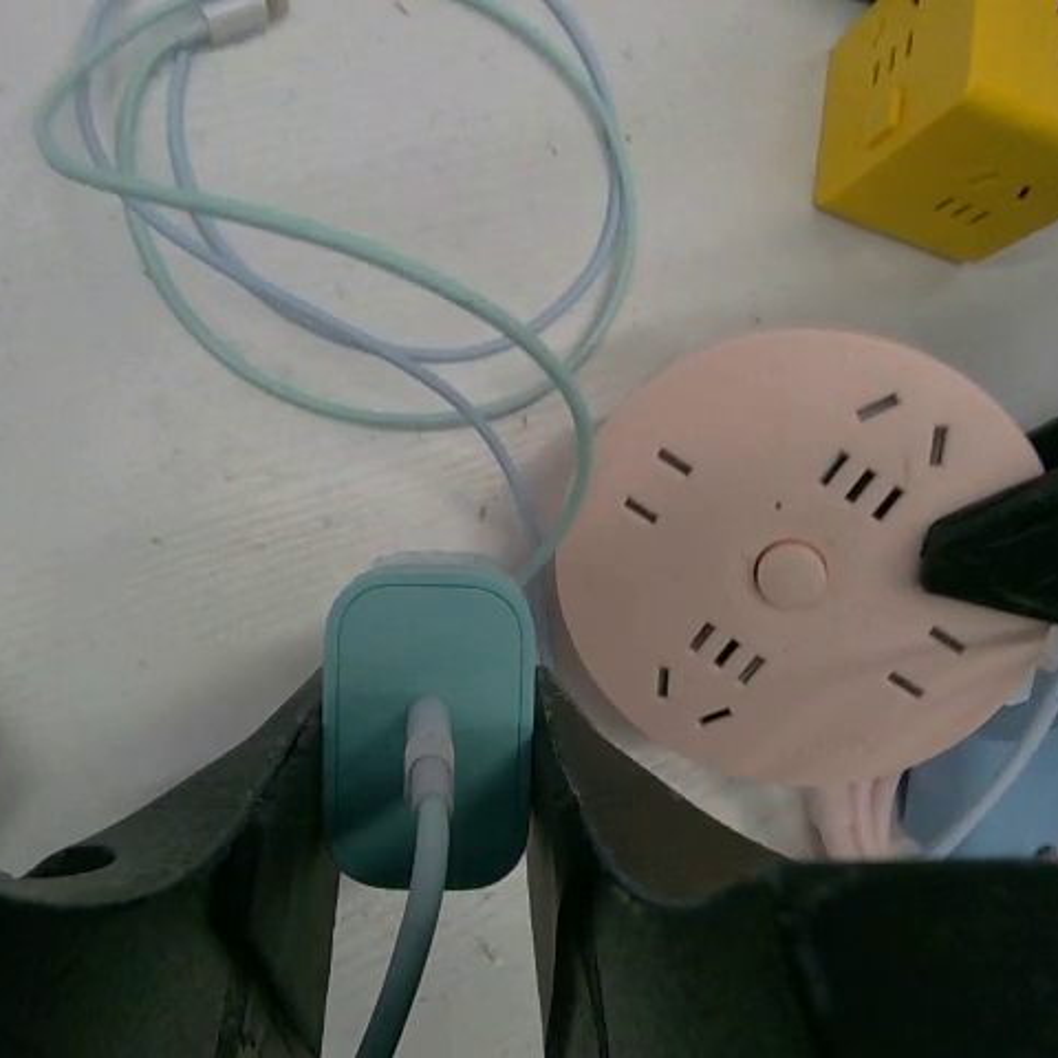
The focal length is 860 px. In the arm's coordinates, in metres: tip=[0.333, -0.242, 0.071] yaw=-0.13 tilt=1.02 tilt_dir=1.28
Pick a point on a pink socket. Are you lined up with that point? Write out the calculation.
Pink socket: at (746, 607)
Going straight down, the gripper lands at: (440, 677)
Error right in the picture ≈ 0.068 m
Error up in the picture ≈ 0.014 m
Picture right, in the arm's axes = (cos(yaw), sin(yaw)) = (cos(-0.13), sin(-0.13)) = (0.992, -0.130)
Picture up, in the arm's axes = (-sin(yaw), cos(yaw)) = (0.130, 0.992)
Move = error right · picture right + error up · picture up = 0.068 · (0.992, -0.130) + 0.014 · (0.130, 0.992) = (0.069, 0.005) m
New position = tip + move = (0.333, -0.242) + (0.069, 0.005) = (0.402, -0.237) m
Length of the move = √(0.069² + 0.005²) = 0.069 m
Lined up (within 0.02 m)? 0.069 ≥ 0.02, so no
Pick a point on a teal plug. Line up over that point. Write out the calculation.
Teal plug: at (426, 627)
Going straight down, the gripper lands at: (440, 677)
Error right in the picture ≈ -0.009 m
Error up in the picture ≈ 0.007 m
Picture right, in the arm's axes = (cos(yaw), sin(yaw)) = (cos(-0.13), sin(-0.13)) = (0.992, -0.130)
Picture up, in the arm's axes = (-sin(yaw), cos(yaw)) = (0.130, 0.992)
Move = error right · picture right + error up · picture up = -0.009 · (0.992, -0.130) + 0.007 · (0.130, 0.992) = (-0.008, 0.008) m
New position = tip + move = (0.333, -0.242) + (-0.008, 0.008) = (0.325, -0.234) m
Length of the move = √((-0.008)² + 0.008²) = 0.011 m
Lined up to begin with (within 0.02 m)? 0.011 < 0.02, so yes
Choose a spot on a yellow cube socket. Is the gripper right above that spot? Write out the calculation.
Yellow cube socket: at (981, 120)
Going straight down, the gripper lands at: (440, 677)
Error right in the picture ≈ 0.136 m
Error up in the picture ≈ 0.134 m
Picture right, in the arm's axes = (cos(yaw), sin(yaw)) = (cos(-0.13), sin(-0.13)) = (0.992, -0.130)
Picture up, in the arm's axes = (-sin(yaw), cos(yaw)) = (0.130, 0.992)
Move = error right · picture right + error up · picture up = 0.136 · (0.992, -0.130) + 0.134 · (0.130, 0.992) = (0.152, 0.115) m
New position = tip + move = (0.333, -0.242) + (0.152, 0.115) = (0.485, -0.127) m
Length of the move = √(0.152² + 0.115²) = 0.191 m
Lined up (within 0.02 m)? 0.191 ≥ 0.02, so no
